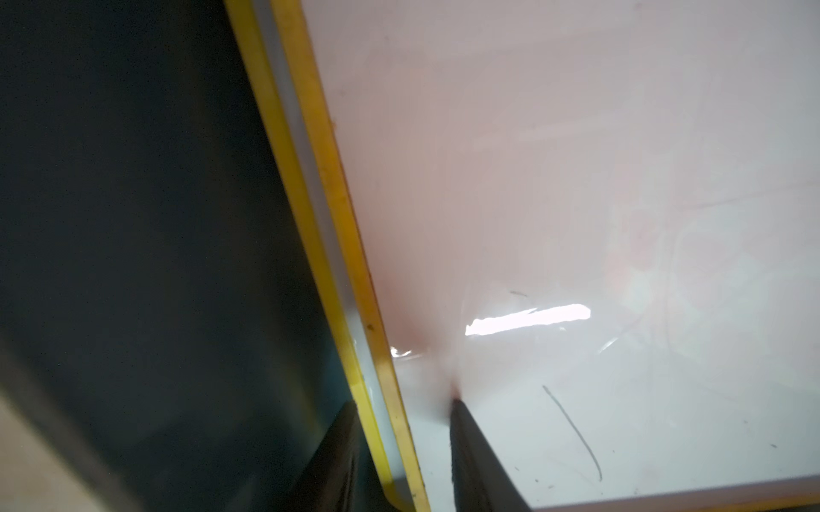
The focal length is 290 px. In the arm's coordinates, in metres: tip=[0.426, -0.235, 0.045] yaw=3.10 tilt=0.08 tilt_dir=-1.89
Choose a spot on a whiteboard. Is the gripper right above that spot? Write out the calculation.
Whiteboard: pixel (579, 150)
Where the gripper would land: (406, 404)
Gap right in the picture ≈ 0.039 m
Gap up in the picture ≈ 0.079 m
Picture right, in the arm's axes = (cos(yaw), sin(yaw)) = (cos(3.10), sin(3.10)) = (-0.999, 0.042)
Picture up, in the arm's axes = (-sin(yaw), cos(yaw)) = (-0.042, -0.999)
Move = gap right * picture right + gap up * picture up = 0.039 * (-0.999, 0.042) + 0.079 * (-0.042, -0.999) = (-0.042, -0.077) m
Target = tip + move = (0.426, -0.235) + (-0.042, -0.077) = (0.384, -0.312) m
Length of the move = sqrt((-0.042)^2 + (-0.077)^2) = 0.088 m
Lined up (within 0.02 m)? 0.088 >= 0.02, so no
